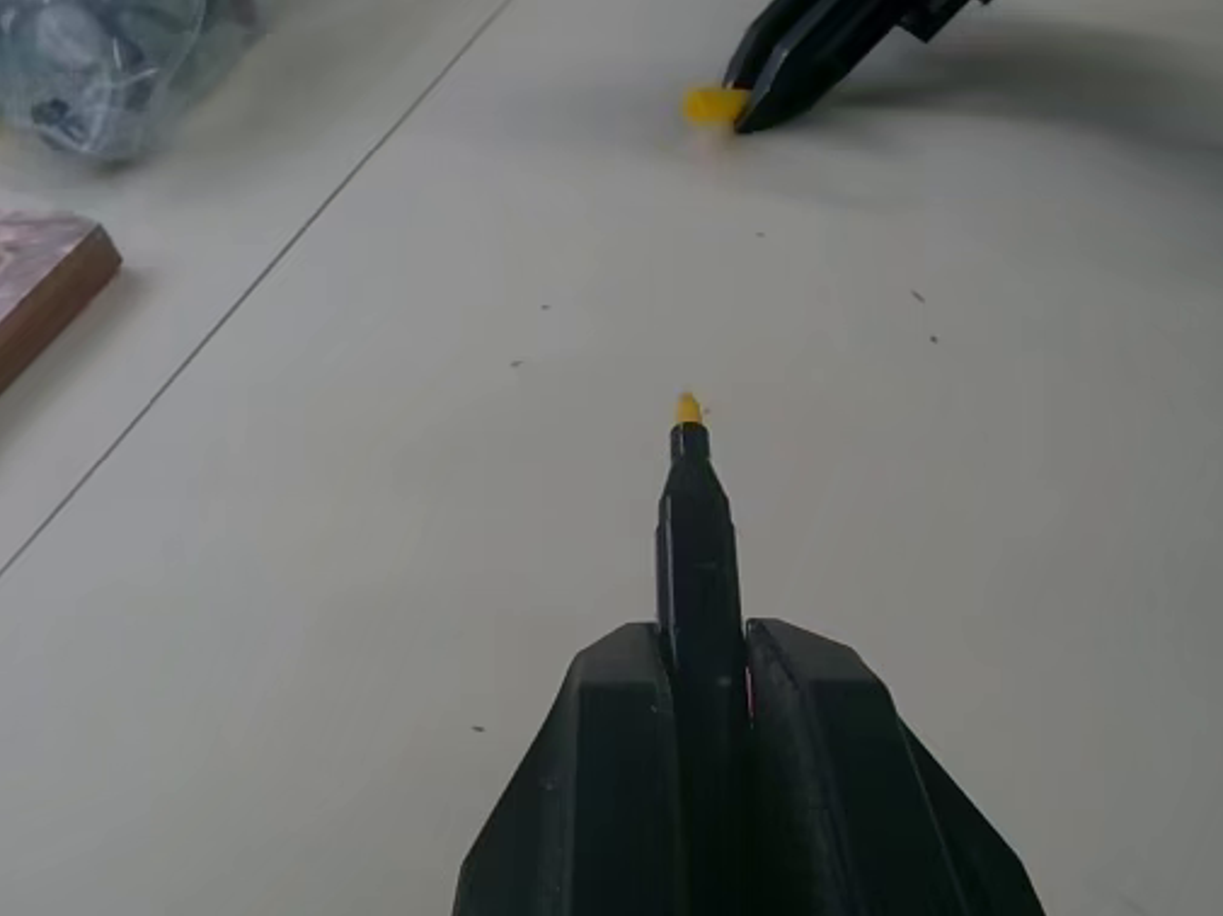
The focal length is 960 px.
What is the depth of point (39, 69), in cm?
36.0
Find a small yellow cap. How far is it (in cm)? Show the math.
Location: (708, 105)
Edge pixels: (684, 106), (744, 106)
Size in the image = 744 - 684 = 60 px
Real size ~ 2.4 cm
Depth = focal length * real size / size in the image = 960 * 2.4 / 60 = 38.4 cm
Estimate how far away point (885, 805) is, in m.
0.07
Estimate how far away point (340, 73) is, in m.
0.41
